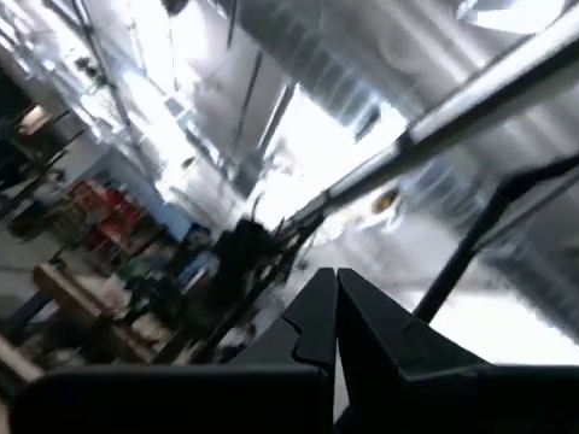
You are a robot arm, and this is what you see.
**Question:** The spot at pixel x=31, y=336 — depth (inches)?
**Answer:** Roughly 81.0 in from the viewpoint.

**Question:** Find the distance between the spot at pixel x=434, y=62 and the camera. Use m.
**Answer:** Maybe 1.985 m.

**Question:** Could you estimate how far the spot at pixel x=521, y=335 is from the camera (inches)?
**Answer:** Maybe 113.0 in.

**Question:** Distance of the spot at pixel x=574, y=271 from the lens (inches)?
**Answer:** I'd estimate 90.8 in.

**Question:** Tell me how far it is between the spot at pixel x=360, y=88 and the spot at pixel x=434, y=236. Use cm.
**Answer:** I'd say 123.9 cm.

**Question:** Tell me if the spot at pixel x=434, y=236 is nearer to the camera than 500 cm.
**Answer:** Yep.

